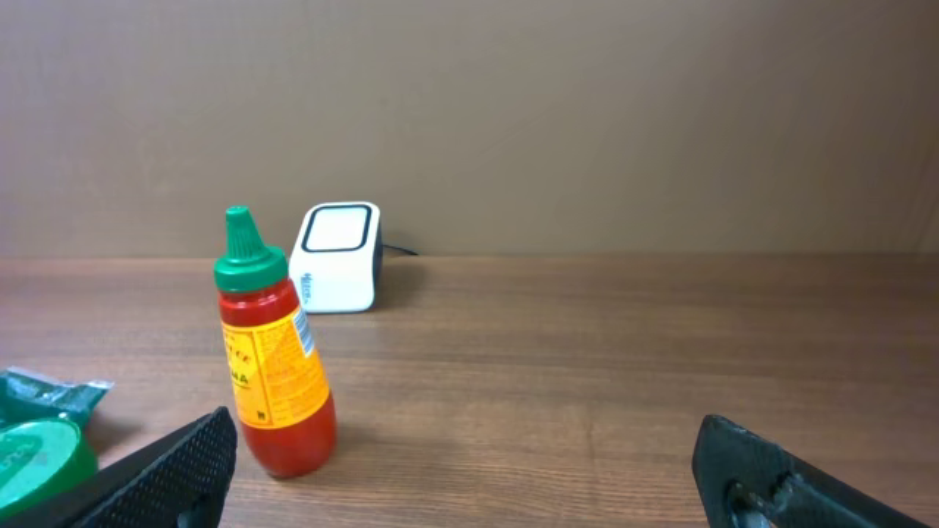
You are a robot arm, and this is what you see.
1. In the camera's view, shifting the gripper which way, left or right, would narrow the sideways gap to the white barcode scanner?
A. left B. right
A. left
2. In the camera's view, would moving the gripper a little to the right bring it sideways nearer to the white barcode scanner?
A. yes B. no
B. no
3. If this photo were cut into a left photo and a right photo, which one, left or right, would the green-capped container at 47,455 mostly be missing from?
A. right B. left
A. right
